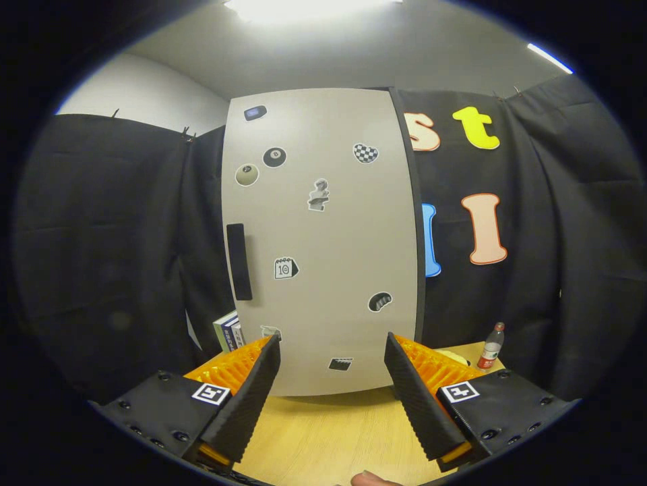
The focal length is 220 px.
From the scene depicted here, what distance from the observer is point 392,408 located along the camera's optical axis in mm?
397

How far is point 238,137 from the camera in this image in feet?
0.939

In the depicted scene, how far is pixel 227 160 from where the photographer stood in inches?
11.31

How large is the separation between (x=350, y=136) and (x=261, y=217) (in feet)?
0.620

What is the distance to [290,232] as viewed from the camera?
29.7 cm

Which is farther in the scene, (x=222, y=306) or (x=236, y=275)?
(x=222, y=306)

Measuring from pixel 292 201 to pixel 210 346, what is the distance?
1107mm

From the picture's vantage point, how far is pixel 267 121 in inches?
11.29

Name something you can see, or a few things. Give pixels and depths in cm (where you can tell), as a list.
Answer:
- person (371,478)
- light wooden table (330,432)
- calendar sticker (286,268): 30.0 cm
- black billiard-ball sticker (274,156): 29.0 cm

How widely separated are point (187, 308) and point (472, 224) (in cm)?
136.9

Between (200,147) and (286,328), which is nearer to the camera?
(286,328)

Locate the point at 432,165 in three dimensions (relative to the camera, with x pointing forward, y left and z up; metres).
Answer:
(0.724, -0.409, 0.344)

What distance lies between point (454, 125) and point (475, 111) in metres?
0.166

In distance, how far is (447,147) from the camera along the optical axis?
692 millimetres

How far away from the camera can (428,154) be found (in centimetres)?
72.5

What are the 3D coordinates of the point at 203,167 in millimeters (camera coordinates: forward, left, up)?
(970, 631, 453)

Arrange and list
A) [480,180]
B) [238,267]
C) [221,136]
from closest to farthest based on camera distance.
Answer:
[238,267] < [480,180] < [221,136]

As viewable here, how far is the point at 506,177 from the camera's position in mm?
597
